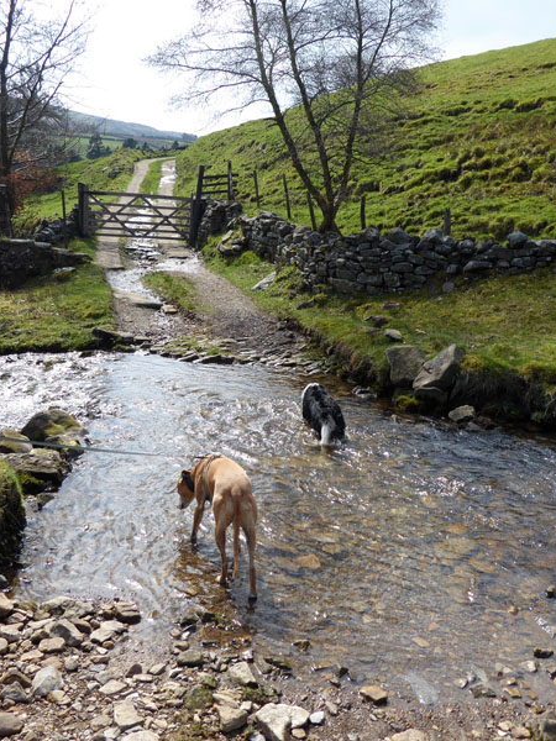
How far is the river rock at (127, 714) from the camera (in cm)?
466.8
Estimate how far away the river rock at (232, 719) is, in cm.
464.1
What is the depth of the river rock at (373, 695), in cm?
506.6
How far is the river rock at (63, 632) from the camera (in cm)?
566.8
